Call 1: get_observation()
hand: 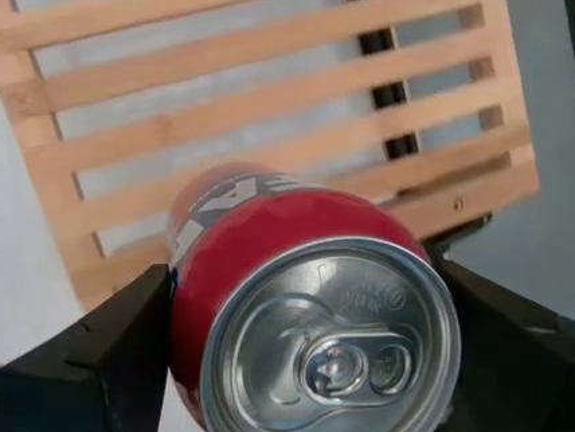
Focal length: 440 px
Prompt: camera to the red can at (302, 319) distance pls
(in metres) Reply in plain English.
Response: In camera coordinates, the red can at (302, 319) has a depth of 0.085 metres.

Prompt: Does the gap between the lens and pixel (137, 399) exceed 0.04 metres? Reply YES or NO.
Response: YES.

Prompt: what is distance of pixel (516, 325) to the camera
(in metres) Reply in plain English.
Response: Along the camera's viewing axis, pixel (516, 325) is 0.076 metres out.

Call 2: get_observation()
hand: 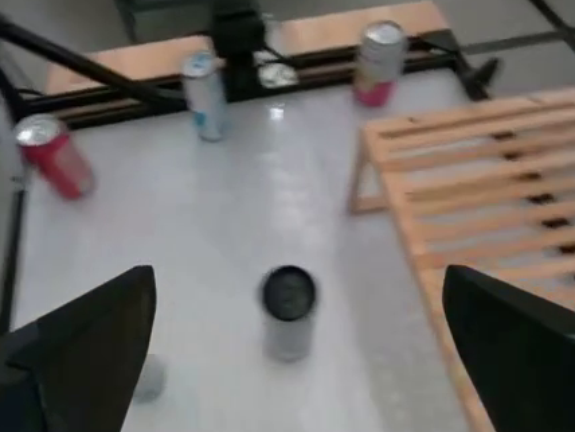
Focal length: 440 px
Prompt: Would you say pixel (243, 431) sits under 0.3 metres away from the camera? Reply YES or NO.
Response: NO.

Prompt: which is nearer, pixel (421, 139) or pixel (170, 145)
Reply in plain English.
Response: When pixel (421, 139) and pixel (170, 145) are compared by distance to the camera, the closer is pixel (421, 139).

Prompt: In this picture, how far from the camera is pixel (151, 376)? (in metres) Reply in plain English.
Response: From the viewpoint of this photo, pixel (151, 376) is 0.465 metres away.

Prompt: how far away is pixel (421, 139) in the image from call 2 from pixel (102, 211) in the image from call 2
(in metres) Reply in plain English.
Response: The 3D distance between pixel (102, 211) in the image from call 2 and pixel (421, 139) in the image from call 2 comes to 0.447 metres.

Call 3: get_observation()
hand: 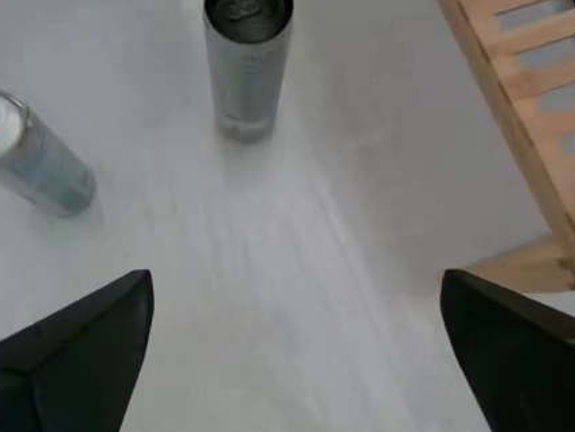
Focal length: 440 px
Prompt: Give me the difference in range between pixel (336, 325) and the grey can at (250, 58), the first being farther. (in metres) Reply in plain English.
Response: Compared with the grey can at (250, 58), pixel (336, 325) is farther from the lens by 0.107 metres.

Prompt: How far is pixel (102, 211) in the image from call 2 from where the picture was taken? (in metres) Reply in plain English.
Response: The z-distance from the camera to pixel (102, 211) in the image from call 2 is 0.624 metres.

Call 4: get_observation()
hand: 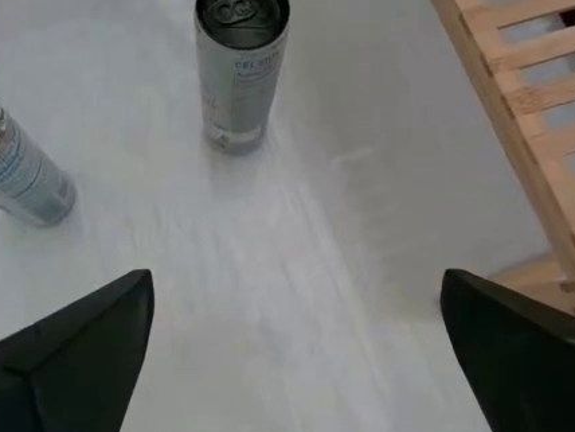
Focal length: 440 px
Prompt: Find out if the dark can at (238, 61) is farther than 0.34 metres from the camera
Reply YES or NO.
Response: NO.

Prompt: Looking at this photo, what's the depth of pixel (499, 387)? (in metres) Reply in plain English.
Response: Pixel (499, 387) appears at a camera distance of 0.088 metres.

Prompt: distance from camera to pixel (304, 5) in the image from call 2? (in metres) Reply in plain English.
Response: The range from the camera to pixel (304, 5) in the image from call 2 is 2.114 metres.

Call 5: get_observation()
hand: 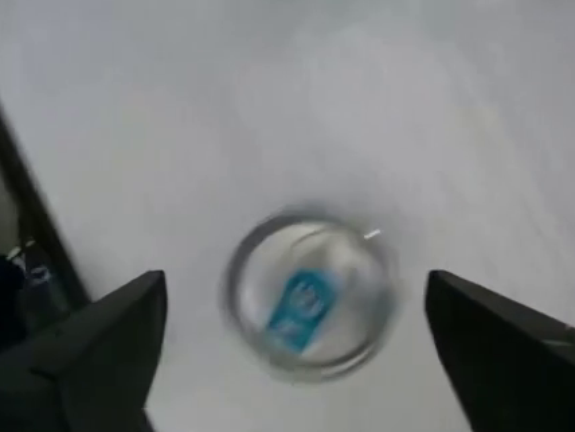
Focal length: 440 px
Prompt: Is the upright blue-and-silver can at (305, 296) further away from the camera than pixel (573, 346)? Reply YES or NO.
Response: YES.

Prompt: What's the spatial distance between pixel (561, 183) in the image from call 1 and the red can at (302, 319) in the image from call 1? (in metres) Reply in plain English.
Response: The distance from pixel (561, 183) in the image from call 1 to the red can at (302, 319) in the image from call 1 is 1.586 metres.

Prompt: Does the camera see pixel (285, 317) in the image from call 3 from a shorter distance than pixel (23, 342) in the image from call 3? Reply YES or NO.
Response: NO.

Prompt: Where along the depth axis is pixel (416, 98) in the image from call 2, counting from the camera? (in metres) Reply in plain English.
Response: The estimated depth of pixel (416, 98) in the image from call 2 from the camera is 0.729 metres.

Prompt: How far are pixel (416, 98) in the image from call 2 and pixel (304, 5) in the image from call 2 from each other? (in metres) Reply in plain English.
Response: The distance separating pixel (416, 98) in the image from call 2 and pixel (304, 5) in the image from call 2 is roughly 1.616 metres.

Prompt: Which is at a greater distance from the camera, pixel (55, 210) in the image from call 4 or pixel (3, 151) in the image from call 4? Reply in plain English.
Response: In terms of distance to the camera, between pixel (55, 210) in the image from call 4 and pixel (3, 151) in the image from call 4 the larger belongs to pixel (55, 210) in the image from call 4.

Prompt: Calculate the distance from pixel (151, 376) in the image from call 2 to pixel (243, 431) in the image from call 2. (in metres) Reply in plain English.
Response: Straight-line distance, pixel (151, 376) in the image from call 2 to pixel (243, 431) in the image from call 2: 0.120 metres.

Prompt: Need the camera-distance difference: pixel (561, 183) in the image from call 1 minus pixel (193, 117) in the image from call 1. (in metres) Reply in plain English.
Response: The range offset of pixel (561, 183) in the image from call 1 beyond pixel (193, 117) in the image from call 1 is 1.215 metres.

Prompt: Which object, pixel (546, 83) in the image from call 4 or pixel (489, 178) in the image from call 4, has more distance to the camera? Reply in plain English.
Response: Of pixel (546, 83) in the image from call 4 and pixel (489, 178) in the image from call 4, the one sitting further away is pixel (489, 178) in the image from call 4.

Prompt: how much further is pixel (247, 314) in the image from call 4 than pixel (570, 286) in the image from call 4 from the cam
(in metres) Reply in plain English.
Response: From the camera, pixel (247, 314) in the image from call 4 is more distant than pixel (570, 286) in the image from call 4 by 0.115 metres.

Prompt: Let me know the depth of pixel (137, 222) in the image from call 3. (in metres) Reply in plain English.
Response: Measured from the camera, pixel (137, 222) in the image from call 3 is 0.383 metres away.

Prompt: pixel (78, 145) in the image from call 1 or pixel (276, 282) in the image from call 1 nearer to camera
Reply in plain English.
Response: From the camera's viewpoint, the closer of pixel (78, 145) in the image from call 1 and pixel (276, 282) in the image from call 1 is pixel (276, 282) in the image from call 1.

